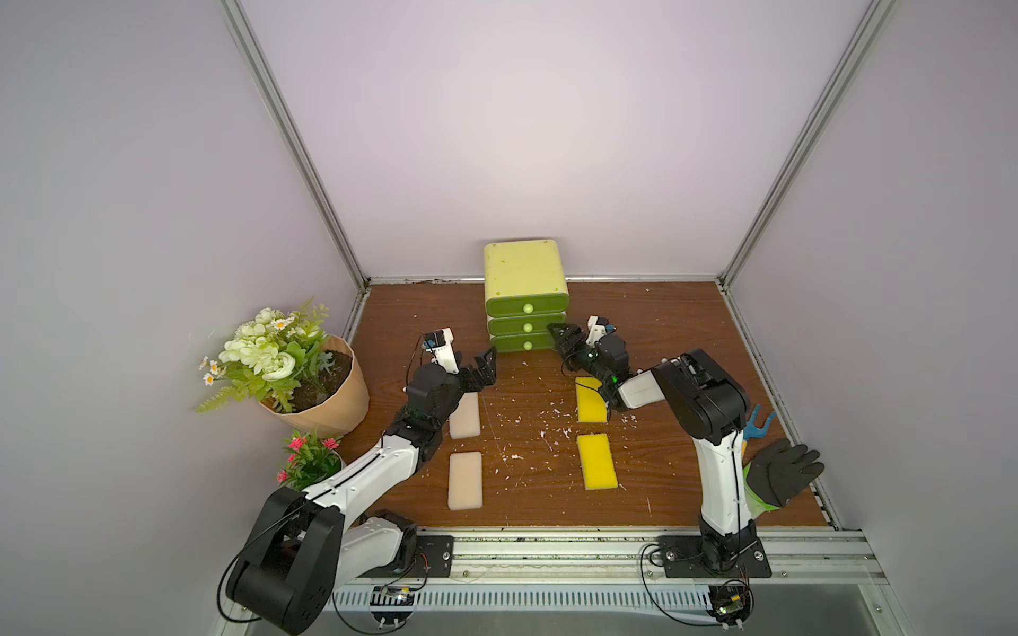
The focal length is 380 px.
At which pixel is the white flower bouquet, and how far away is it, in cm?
(268, 356), 66.9 cm
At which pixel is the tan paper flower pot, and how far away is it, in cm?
(344, 411), 79.2 cm
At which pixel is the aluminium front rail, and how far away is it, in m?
(484, 558), 0.763 m
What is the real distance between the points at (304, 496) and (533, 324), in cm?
61.9
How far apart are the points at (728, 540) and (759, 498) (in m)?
0.233
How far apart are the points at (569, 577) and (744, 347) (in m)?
0.756
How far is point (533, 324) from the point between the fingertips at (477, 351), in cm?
18.4
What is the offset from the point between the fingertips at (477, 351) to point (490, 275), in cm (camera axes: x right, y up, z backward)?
2.0, 17.8, -9.4
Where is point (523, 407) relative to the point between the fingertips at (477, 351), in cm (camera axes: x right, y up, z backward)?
10.0, -15.0, -11.2
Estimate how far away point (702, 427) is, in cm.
55.7
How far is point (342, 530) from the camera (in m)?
0.438
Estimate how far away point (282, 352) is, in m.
0.694
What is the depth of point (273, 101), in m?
0.824
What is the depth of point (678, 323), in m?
1.134
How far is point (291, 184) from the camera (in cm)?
95.7
